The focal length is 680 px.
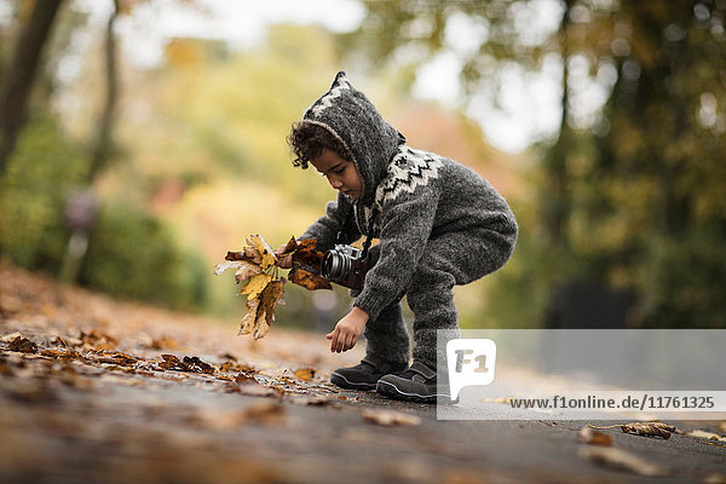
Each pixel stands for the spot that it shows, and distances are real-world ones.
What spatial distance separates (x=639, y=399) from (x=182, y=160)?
499 inches

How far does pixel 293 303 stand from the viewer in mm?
15312

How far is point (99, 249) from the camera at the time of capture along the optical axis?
34.7 feet

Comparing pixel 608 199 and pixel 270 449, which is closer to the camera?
pixel 270 449

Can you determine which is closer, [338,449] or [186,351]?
[338,449]

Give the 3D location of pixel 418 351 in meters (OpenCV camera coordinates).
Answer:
(0.20, 0.40, 2.51)

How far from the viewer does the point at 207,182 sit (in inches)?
616

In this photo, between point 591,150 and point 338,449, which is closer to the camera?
point 338,449

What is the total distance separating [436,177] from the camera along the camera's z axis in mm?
2609

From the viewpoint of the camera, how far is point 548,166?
1051cm

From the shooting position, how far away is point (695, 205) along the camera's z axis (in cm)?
838

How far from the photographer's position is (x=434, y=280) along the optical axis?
8.27 ft

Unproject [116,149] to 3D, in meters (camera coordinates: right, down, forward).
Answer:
(-4.23, -1.59, 11.75)

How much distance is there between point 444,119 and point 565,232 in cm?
540

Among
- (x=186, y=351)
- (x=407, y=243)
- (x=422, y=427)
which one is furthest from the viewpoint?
(x=186, y=351)

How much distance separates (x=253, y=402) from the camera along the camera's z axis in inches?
69.7

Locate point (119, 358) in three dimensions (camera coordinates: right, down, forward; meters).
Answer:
(-0.86, 0.41, 2.41)

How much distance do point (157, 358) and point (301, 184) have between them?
40.7 ft

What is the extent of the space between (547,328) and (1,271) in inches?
248

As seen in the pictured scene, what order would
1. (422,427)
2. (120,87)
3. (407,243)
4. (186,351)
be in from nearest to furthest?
(422,427) < (407,243) < (186,351) < (120,87)

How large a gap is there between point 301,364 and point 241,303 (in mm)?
12337

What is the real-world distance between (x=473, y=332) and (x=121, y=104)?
11274 millimetres

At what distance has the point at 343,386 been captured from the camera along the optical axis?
2.71 m
